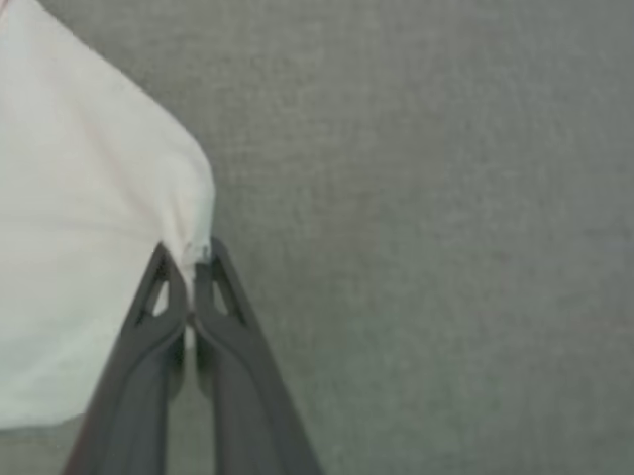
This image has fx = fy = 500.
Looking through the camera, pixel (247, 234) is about 13.9 centimetres away.
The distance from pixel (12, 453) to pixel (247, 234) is 9.0 centimetres.
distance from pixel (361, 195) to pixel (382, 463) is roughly 7.4 centimetres
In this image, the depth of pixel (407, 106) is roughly 16.0 centimetres.
